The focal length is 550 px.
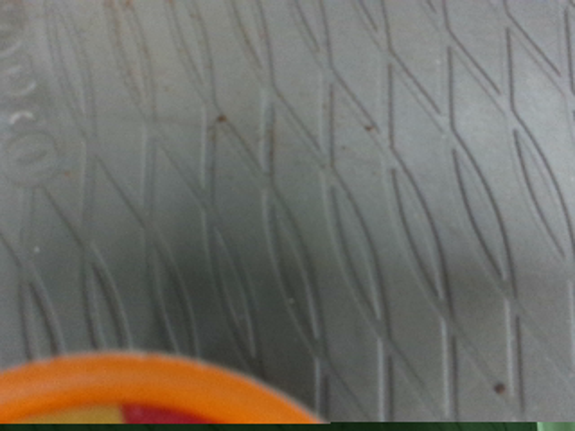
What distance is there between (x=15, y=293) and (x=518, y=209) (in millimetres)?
78

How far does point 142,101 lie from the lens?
8.9 cm

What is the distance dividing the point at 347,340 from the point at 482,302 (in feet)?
0.069

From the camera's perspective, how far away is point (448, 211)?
0.281ft

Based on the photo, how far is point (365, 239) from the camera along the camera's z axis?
8.5 centimetres

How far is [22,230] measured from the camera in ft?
0.284

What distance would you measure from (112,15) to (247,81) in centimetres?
2.5

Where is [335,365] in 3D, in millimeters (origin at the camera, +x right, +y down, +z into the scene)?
(6, 23, 83)

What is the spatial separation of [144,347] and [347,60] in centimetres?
5.5

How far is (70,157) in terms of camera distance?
8.8cm

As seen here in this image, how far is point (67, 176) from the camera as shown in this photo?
0.088 m

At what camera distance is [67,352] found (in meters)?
0.084

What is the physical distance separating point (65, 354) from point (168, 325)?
0.016 meters

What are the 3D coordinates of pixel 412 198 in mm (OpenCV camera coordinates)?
(18, -3, 86)

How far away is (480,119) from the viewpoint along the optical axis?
8.7cm

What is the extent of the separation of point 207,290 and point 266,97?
32 mm

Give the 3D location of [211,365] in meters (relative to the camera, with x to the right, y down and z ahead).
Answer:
(-0.013, 0.023, 0.083)

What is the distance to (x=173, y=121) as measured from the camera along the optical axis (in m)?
0.089
